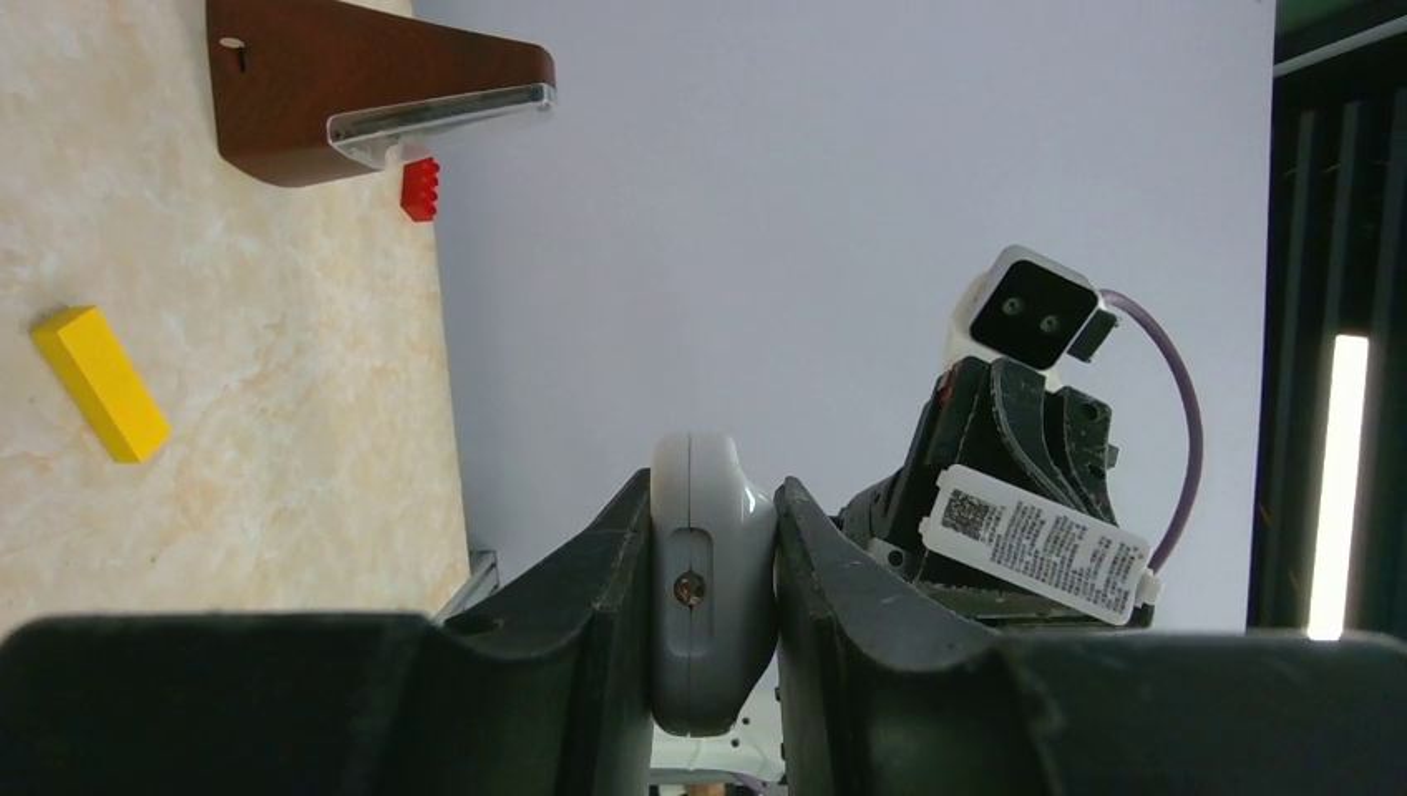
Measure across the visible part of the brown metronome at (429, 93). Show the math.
Actual span ≈ 20.5 cm
Edges: (213, 93), (553, 93)
Span in the image = 553 - 213 = 340 px
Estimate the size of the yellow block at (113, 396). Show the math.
Actual span ≈ 7.6 cm
Edges: (58, 314), (151, 453)
Span in the image = √((151 - 58)² + (453 - 314)²) = 167 px
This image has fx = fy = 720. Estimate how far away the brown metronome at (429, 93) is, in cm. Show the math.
Distance = focal length × actual span / span in the image = 720 × 20.5 / 340 = 43.4 cm
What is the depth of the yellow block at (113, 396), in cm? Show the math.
Distance = focal length × actual span / span in the image = 720 × 7.6 / 167 = 32.8 cm
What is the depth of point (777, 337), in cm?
83.1
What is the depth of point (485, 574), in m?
0.86
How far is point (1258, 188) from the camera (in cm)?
81.0
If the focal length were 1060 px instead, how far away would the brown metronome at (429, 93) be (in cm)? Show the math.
Distance = focal length × actual span / span in the image = 1060 × 20.5 / 340 = 63.9 cm
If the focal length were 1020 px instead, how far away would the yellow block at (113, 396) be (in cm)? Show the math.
Distance = focal length × actual span / span in the image = 1020 × 7.6 / 167 = 46.4 cm
